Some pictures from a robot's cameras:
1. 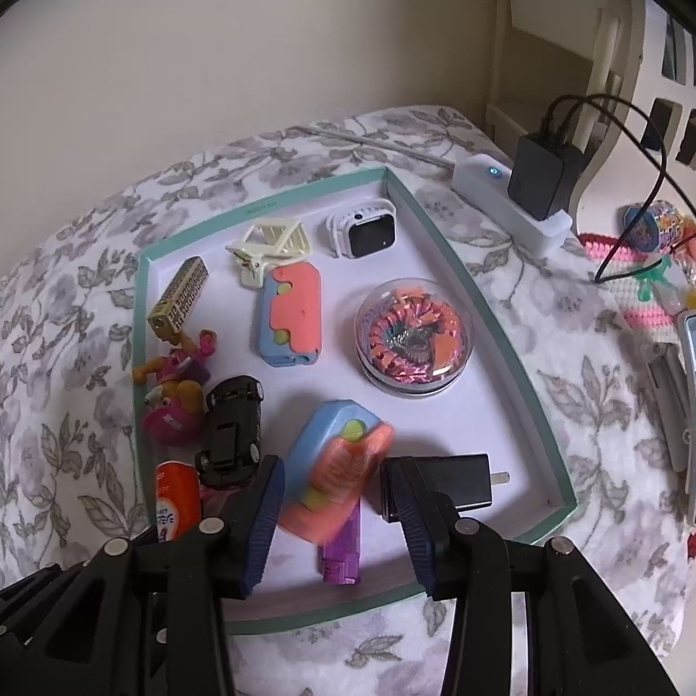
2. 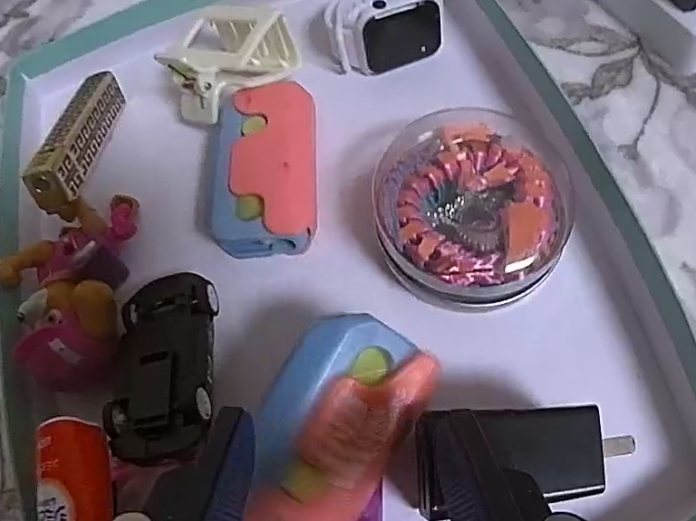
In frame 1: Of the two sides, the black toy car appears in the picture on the left.
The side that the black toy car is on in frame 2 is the left.
